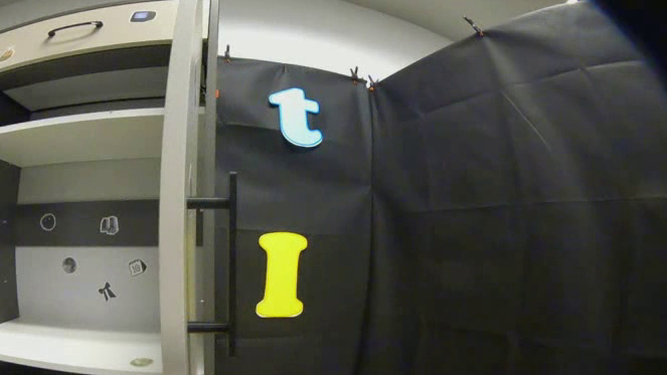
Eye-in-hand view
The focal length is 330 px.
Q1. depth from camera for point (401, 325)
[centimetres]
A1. around 100.4 cm

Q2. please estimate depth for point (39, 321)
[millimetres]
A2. around 425 mm

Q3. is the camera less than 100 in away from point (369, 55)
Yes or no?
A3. yes

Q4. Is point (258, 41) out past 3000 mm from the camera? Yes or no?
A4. no

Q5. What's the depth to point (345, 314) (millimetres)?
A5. around 1116 mm

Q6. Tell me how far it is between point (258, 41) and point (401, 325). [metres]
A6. around 1.490 m

